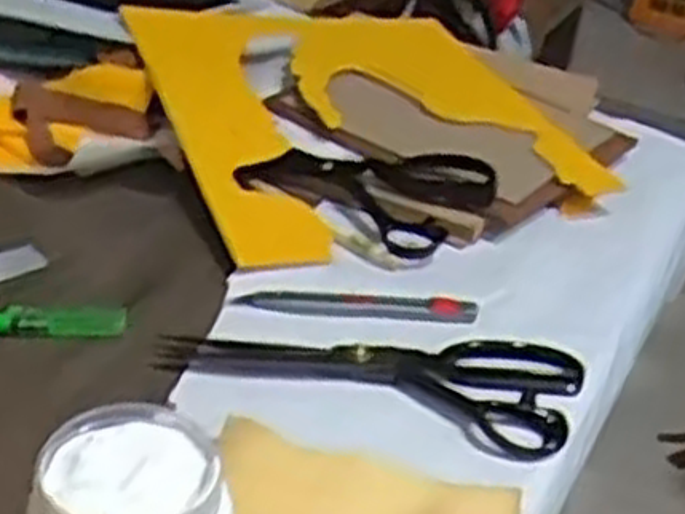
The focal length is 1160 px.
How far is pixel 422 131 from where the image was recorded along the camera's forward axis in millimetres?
943

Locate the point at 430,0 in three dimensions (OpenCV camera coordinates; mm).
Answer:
(89, -259, 1204)

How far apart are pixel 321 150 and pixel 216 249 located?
14.2 cm

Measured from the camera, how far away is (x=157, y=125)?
89.2 cm

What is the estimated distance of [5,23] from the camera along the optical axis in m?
0.94

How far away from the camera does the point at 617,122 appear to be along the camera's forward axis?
0.96m

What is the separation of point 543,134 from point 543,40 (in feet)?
4.49

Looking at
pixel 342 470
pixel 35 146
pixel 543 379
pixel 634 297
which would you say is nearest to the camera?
pixel 342 470

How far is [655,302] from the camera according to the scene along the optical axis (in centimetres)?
79.8

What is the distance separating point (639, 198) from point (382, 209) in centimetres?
19.9

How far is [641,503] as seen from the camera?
1.63 meters

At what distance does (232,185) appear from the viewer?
81.8 centimetres

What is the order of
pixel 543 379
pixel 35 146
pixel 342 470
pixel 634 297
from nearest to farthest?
pixel 342 470 < pixel 543 379 < pixel 634 297 < pixel 35 146

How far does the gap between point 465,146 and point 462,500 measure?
1.323ft

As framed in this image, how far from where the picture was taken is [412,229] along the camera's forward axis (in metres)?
0.80

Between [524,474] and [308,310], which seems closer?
[524,474]

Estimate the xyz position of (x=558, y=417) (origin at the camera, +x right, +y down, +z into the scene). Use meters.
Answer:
(0.124, 0.092, 0.661)

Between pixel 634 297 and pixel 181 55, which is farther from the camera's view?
pixel 181 55

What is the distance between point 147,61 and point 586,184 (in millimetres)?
345

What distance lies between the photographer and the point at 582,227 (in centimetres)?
84.5

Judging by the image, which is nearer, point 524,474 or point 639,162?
point 524,474

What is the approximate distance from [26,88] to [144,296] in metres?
0.26

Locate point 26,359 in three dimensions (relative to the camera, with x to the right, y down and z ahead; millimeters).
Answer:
(-187, 61, 683)
